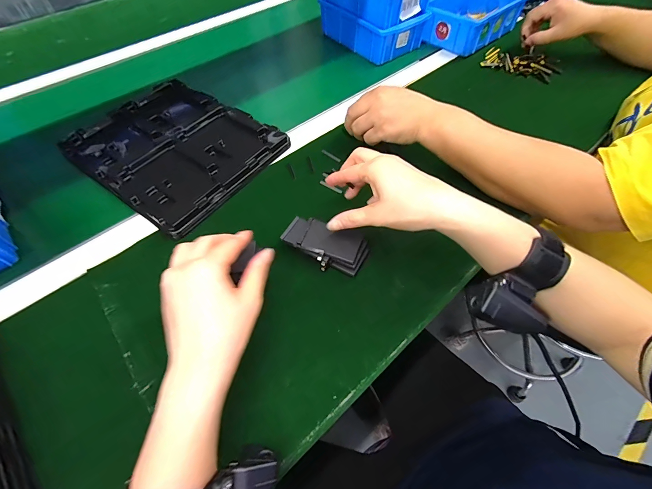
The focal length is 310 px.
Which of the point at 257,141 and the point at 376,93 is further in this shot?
the point at 257,141

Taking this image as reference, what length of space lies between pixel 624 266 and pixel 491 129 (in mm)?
328

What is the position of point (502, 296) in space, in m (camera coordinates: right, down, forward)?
(0.156, 0.046, 0.269)

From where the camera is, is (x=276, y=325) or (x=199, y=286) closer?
(x=199, y=286)

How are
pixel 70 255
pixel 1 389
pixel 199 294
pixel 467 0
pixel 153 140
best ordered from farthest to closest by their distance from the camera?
pixel 467 0 > pixel 153 140 > pixel 70 255 > pixel 1 389 > pixel 199 294

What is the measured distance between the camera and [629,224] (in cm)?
33.6

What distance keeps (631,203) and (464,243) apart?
0.651 feet

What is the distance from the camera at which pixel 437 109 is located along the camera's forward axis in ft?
1.266

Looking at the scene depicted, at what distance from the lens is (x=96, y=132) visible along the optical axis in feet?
1.545

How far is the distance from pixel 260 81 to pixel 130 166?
0.418 metres

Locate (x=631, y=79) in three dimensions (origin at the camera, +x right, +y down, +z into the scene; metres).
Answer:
(0.601, -0.323, 0.601)

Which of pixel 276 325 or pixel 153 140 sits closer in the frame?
pixel 276 325

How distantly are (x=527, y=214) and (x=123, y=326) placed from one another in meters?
0.490

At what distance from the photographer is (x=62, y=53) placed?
0.666 meters

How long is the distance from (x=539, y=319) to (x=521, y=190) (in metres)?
0.167

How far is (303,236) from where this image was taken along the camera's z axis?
0.346 metres

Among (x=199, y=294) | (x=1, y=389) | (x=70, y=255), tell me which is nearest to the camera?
(x=199, y=294)

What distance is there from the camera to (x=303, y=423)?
267 millimetres

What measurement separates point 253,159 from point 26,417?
353 millimetres

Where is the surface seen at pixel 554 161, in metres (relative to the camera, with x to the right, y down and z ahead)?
(0.249, -0.090, 0.333)

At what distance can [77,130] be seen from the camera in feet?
1.534

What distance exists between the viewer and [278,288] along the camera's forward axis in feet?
1.075

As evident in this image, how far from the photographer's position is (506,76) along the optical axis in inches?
23.81
